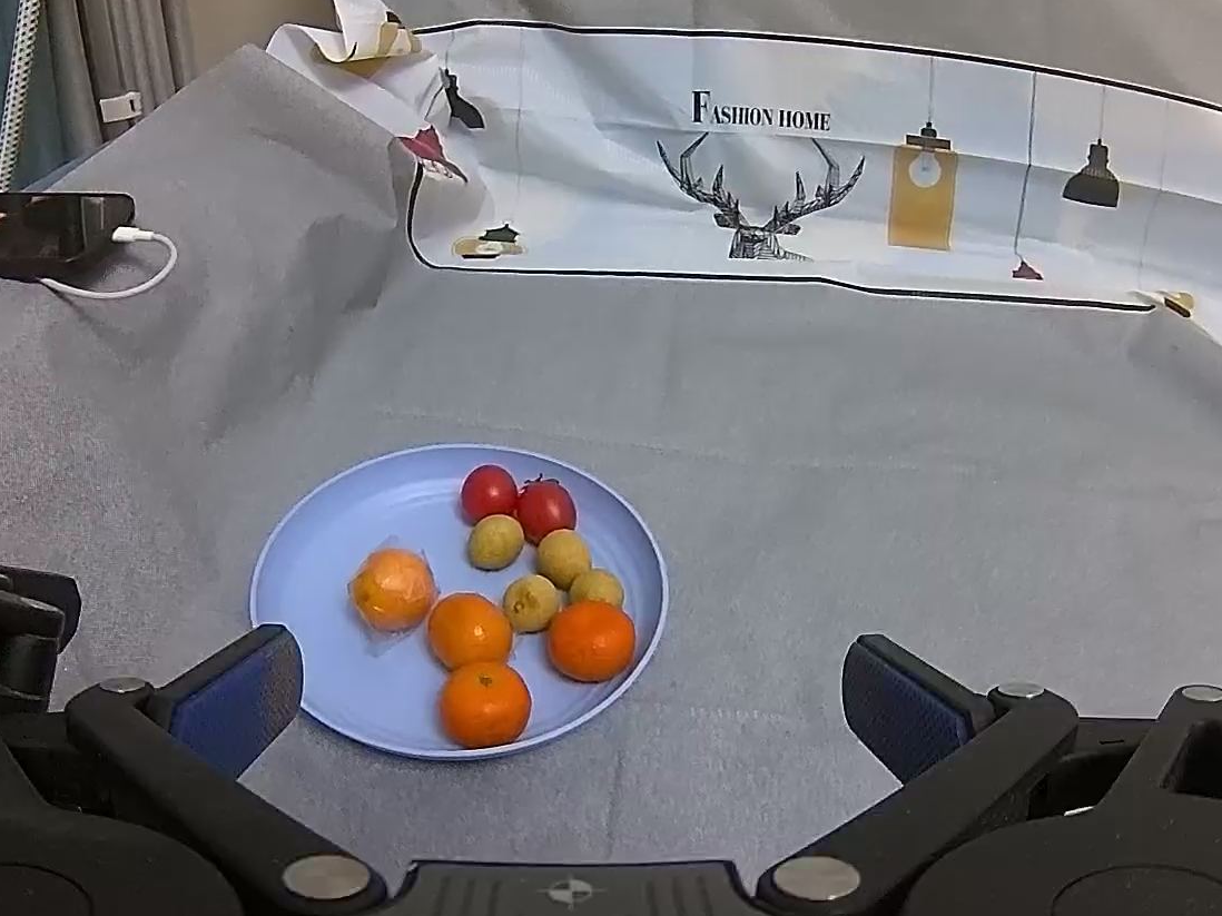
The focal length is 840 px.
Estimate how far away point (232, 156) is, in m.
0.495
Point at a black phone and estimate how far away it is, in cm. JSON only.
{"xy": [9, 234], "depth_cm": 36.5}
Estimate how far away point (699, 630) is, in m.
0.398
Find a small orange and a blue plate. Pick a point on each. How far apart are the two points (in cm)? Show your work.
Small orange: pixel (484, 701), depth ~ 32.3 cm
Blue plate: pixel (373, 696), depth ~ 35.2 cm
Offset in the image plane ~ 5.4 cm
Depth offset = 35.2 - 32.3 = 2.9 cm
Straight-line distance = sqrt(offset in the image plane**2 + depth offset**2) = sqrt(5.4**2 + 2.9**2) = 6.1 cm
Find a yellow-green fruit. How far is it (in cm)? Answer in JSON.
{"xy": [498, 540], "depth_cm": 40.9}
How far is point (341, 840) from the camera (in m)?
0.302
